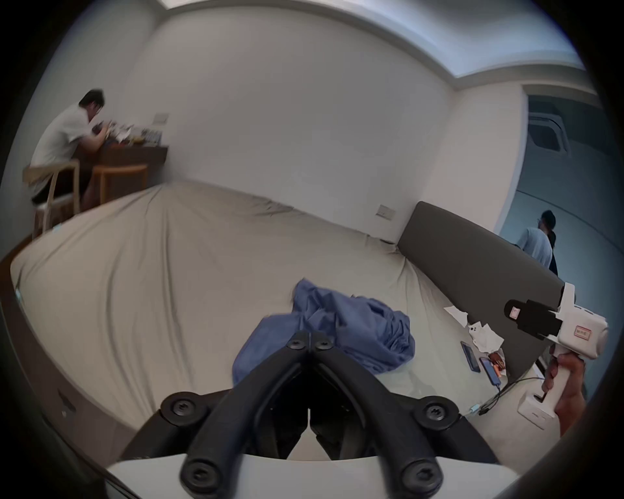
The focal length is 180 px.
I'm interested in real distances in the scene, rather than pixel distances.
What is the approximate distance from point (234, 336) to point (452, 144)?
1993mm

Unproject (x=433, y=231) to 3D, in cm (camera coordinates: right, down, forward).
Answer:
(93.2, -14.6, 122.9)

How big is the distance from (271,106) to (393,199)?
4.179ft

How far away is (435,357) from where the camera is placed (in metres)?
0.452

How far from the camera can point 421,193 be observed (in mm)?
1490

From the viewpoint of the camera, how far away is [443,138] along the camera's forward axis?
125.6 cm

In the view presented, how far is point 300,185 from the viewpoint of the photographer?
1397 millimetres

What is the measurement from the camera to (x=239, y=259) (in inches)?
22.93

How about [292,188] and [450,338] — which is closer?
[450,338]

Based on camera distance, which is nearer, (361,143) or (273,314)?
(273,314)

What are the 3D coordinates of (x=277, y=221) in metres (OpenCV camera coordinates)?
(-0.202, -0.169, 1.057)

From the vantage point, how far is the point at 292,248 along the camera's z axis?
0.809 m

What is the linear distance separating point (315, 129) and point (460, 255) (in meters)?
1.355

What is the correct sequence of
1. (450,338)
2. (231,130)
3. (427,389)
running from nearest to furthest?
(427,389)
(450,338)
(231,130)

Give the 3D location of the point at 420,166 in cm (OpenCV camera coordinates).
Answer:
(97.8, -75.9, 138.0)

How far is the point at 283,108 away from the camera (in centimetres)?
111.5

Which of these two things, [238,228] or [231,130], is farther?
[231,130]

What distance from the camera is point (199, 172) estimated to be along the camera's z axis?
1247 millimetres

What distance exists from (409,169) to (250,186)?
1358 millimetres

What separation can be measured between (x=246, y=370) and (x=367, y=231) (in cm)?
153.1

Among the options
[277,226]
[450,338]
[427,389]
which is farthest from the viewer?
[277,226]

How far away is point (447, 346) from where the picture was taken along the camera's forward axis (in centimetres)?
52.2

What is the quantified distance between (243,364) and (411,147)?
180.3 cm
